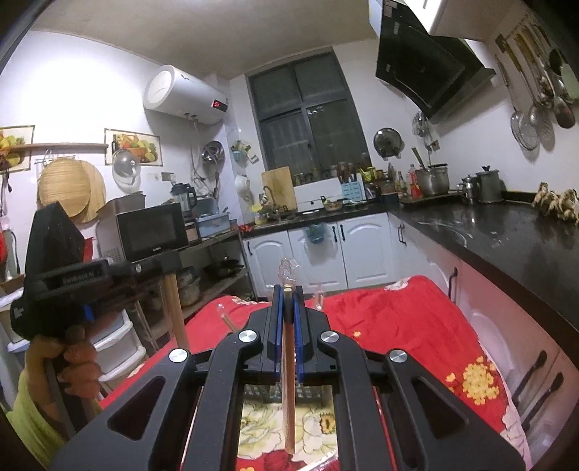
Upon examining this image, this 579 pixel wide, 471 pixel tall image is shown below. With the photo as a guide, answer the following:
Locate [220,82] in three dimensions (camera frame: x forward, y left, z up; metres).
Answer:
(2.126, 0.812, 1.885)

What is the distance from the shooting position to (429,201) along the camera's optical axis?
105.3 centimetres

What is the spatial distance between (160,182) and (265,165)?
1.186 meters

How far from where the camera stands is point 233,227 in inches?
77.64

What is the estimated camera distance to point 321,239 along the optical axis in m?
1.717

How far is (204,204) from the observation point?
1810mm

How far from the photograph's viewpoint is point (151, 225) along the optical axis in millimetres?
1017

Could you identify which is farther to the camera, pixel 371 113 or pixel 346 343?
pixel 371 113

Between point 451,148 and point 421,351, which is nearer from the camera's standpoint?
point 421,351

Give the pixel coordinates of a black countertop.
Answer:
(507,239)

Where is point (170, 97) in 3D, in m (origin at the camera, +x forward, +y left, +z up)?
(1.317, 0.925, 1.104)

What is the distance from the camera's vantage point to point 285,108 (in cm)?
232.0

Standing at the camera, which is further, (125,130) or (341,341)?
(125,130)

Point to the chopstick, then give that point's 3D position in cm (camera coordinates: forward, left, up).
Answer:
(174, 312), at (16.6, 9.8, -6.4)

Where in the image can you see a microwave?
(152, 232)

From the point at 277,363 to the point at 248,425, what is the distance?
33.0 centimetres

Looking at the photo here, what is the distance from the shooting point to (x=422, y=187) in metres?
1.199

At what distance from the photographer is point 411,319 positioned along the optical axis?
1.429ft

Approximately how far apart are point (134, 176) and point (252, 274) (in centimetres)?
132.6

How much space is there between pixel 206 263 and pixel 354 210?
4.577ft
